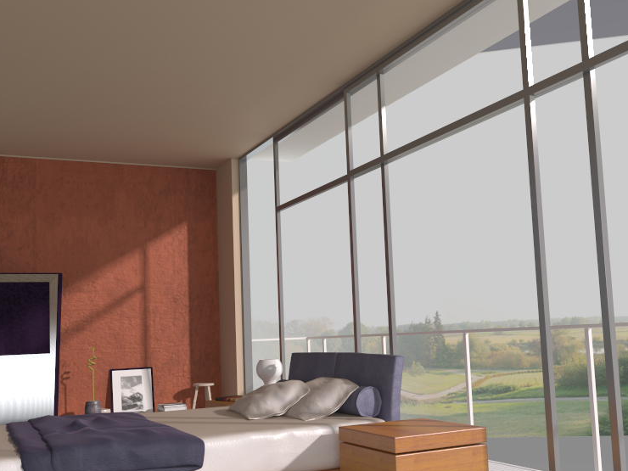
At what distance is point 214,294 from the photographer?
8.98m

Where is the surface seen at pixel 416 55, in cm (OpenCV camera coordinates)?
(78, -136, 571)

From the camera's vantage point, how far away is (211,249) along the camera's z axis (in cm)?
905

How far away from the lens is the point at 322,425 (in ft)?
14.2

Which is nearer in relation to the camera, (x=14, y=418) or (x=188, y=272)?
(x=14, y=418)

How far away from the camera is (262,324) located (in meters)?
26.1

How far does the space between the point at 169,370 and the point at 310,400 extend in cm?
422

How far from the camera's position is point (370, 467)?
3887 millimetres

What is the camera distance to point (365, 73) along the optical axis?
19.6 feet

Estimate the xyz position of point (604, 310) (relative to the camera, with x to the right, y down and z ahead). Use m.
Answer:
(1.45, 0.37, 3.69)

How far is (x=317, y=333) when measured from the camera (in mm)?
25550

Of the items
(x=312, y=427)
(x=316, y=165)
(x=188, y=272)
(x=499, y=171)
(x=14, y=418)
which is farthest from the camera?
(x=316, y=165)

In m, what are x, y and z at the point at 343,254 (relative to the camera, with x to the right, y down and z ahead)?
(1.01, 0.64, 25.66)

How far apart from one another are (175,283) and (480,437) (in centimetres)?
555

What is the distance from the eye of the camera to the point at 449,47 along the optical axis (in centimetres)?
555

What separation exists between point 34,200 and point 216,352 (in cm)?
264

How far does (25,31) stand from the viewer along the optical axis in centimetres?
510

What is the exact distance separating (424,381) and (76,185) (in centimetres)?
1790

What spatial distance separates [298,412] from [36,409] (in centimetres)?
393

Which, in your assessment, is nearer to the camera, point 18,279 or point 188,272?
point 18,279

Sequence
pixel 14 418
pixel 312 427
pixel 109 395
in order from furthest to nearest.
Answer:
pixel 109 395 > pixel 14 418 > pixel 312 427

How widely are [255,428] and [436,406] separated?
2089 centimetres

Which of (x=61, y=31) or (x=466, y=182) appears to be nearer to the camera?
(x=61, y=31)
